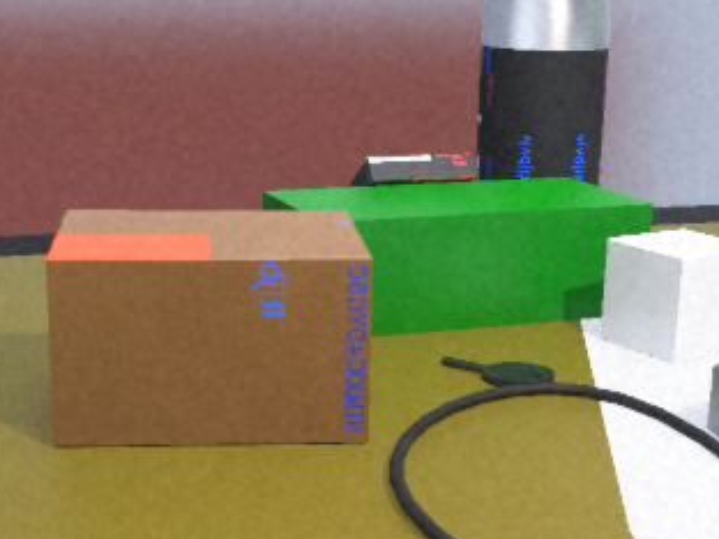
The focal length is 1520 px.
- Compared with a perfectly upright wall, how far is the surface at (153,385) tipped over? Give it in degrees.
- 0 degrees
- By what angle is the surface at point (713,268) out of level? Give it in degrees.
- 89 degrees
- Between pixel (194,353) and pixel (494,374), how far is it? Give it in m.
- 0.12 m
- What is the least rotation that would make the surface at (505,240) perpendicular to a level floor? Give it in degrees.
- 0 degrees
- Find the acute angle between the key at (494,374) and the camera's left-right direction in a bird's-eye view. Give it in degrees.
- 35 degrees
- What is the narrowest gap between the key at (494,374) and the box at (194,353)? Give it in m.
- 0.04 m
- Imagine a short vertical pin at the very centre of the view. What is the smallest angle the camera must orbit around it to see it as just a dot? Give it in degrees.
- 77 degrees
